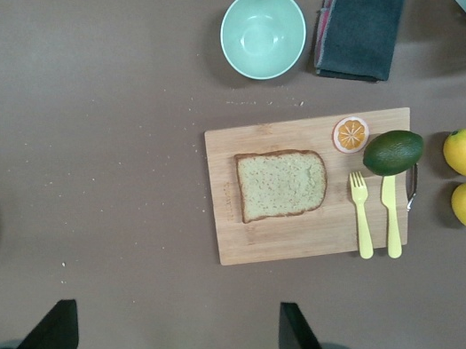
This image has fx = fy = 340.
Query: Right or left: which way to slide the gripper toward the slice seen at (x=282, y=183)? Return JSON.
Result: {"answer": "right"}
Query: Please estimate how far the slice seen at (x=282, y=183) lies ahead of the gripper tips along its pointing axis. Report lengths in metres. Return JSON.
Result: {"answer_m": 0.39}
